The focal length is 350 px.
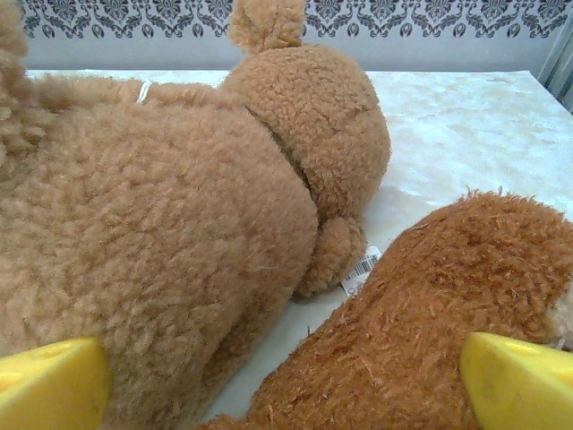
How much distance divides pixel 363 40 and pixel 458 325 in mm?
384

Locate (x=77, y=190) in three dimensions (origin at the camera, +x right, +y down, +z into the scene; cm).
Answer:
(-5.6, -0.8, 9.4)

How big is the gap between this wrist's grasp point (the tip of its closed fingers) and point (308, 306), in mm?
110

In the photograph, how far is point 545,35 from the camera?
1.294 feet

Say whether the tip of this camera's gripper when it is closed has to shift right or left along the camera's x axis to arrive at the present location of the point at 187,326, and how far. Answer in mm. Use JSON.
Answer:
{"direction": "left", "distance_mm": 31}

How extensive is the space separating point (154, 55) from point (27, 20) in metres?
0.14

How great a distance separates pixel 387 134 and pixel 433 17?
278 mm

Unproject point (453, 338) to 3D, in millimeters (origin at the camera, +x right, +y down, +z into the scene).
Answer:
(51, 37, 108)

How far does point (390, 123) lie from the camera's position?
0.34 metres

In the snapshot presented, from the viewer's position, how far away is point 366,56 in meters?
0.42

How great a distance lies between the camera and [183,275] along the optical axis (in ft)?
0.34

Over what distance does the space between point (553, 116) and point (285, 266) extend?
1.143 feet

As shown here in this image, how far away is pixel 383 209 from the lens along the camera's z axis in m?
0.26

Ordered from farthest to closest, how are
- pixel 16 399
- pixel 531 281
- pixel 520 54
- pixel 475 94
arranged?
pixel 520 54, pixel 475 94, pixel 531 281, pixel 16 399

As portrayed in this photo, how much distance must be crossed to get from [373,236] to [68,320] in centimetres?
18.9

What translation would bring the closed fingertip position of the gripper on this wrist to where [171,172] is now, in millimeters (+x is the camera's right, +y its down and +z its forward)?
(-35, -49, 12)

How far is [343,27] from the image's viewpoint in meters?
0.40

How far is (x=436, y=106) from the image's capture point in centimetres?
36.0

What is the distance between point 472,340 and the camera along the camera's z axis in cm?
9.1

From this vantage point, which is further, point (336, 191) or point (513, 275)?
point (336, 191)

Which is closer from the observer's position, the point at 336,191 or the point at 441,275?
the point at 441,275

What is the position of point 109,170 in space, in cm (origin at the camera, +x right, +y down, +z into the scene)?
(-4.9, -1.3, 9.8)

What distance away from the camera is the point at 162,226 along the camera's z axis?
0.10 m

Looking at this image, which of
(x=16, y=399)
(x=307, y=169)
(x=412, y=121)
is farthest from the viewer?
(x=412, y=121)

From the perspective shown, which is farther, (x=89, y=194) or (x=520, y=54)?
(x=520, y=54)

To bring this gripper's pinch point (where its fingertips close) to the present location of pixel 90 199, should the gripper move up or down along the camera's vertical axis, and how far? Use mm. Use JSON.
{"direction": "up", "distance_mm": 41}
